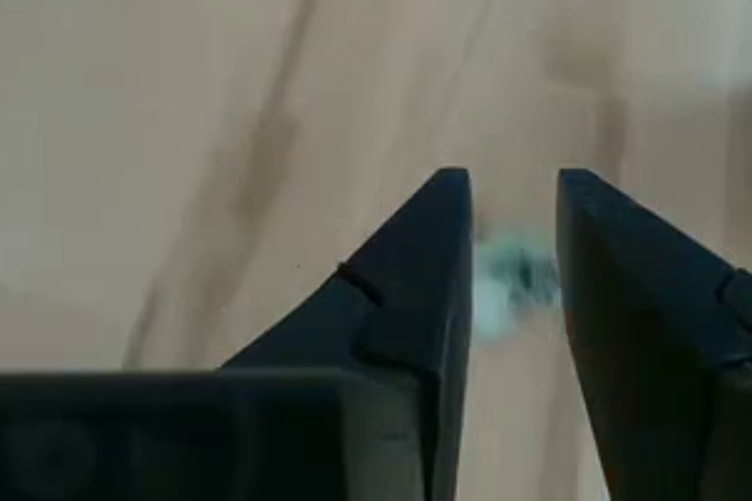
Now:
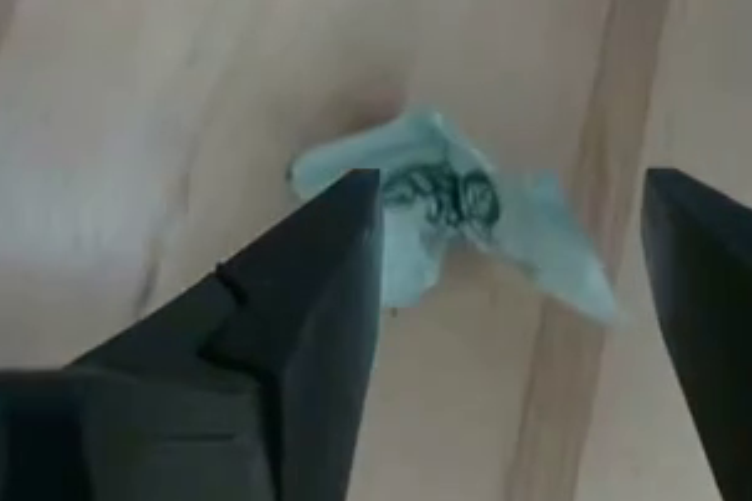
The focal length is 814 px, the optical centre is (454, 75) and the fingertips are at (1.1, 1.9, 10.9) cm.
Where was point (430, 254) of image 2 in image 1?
[514, 308]
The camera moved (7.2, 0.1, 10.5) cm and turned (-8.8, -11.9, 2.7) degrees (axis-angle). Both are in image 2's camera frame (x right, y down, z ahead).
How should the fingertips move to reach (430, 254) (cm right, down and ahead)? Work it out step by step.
Match in image 1: (514, 308)
Lens distortion: small
Corrected for the turn = (514, 308) rotated by (8.8, 11.9, -2.7) degrees = (693, 176)
Disparity in x = 693 − 430 = 263 px
Pixels from centre = 693 − 454 = 239 px
Depth = (focal length × move right − pixels from centre × move ahead) / disparity = (814 × 7.2 − 239 × 10.5) / 263 = (5860.8 − 2509.5) / 263 = 3351.3 / 263 = 12.7 cm
Right of the camera = (x − centre x) × depth / focal length = (430 − 454) × 12.7 / 814 = -0.4 cm
Down from the camera = (y − centre y) × depth / focal length = (254 − 75) × 12.7 / 814 = 2.8 cm
From the fingertips = (right, down, depth) − fingertips = (-0.4, 2.8, 12.7) − (1.1, 1.9, 10.9) = (-1.5, 0.9, 1.8) cm
Between the fingers? maybe
